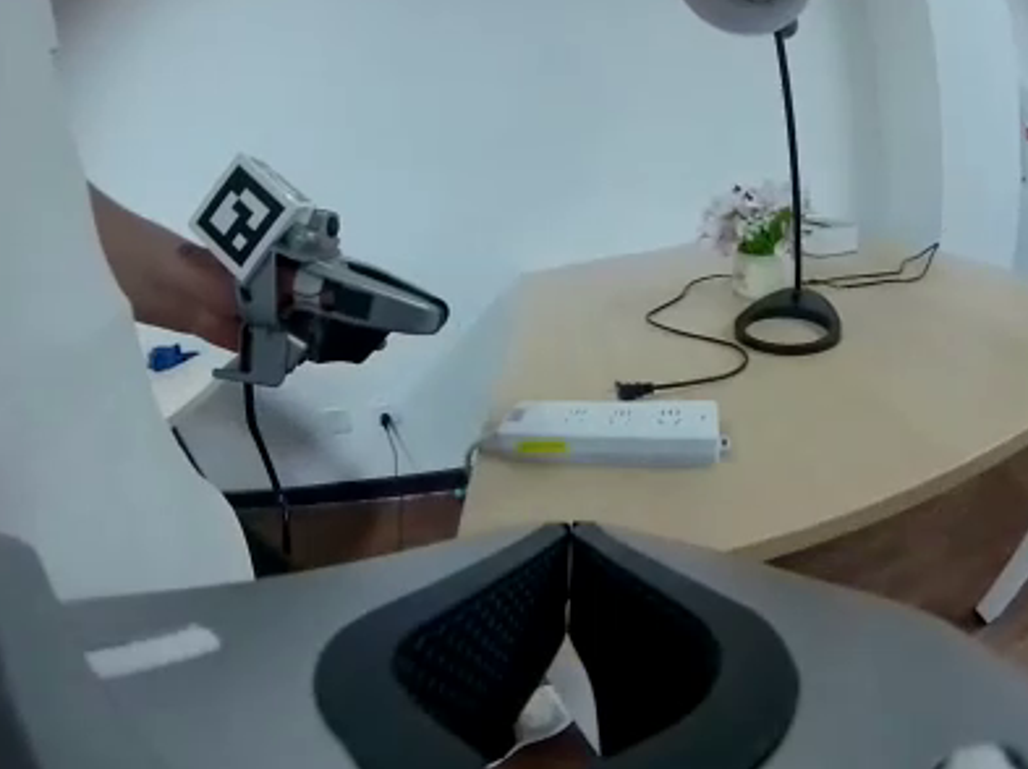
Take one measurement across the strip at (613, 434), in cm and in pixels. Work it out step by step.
Real size ≈ 21.3 cm
Opposite edges: (485, 434), (720, 434)
Size in pixels = 720 - 485 = 235 px
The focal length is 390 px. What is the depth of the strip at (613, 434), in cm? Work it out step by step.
Depth = focal length · real size / size in pixels = 390 · 21.3 / 235 = 35.3 cm
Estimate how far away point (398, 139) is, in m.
0.994
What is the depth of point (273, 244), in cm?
22.4
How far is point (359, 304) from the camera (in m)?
0.264
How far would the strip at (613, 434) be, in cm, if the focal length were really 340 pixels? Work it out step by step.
Depth = focal length · real size / size in pixels = 340 · 21.3 / 235 = 30.8 cm
